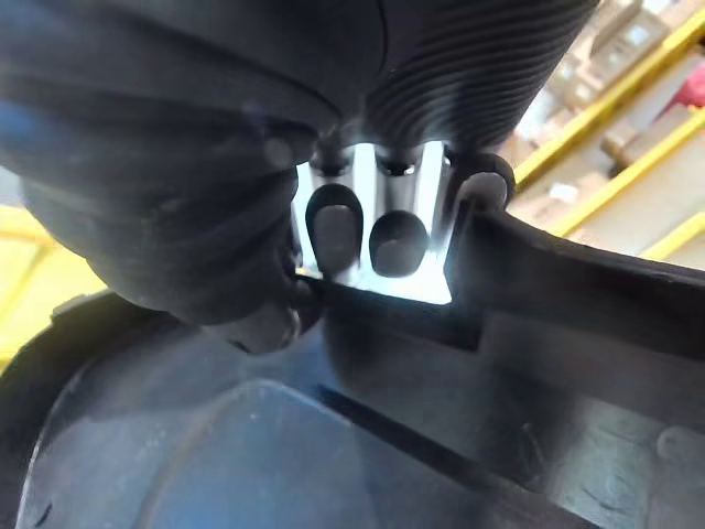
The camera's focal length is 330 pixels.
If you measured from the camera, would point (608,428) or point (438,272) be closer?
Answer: Point (608,428).
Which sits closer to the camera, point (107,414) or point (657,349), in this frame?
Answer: Point (657,349).
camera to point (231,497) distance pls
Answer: 11.2 cm.
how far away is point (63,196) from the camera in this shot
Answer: 4.8 cm.
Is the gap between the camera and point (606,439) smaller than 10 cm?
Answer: Yes.
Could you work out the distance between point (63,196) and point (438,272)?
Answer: 8.3 cm.
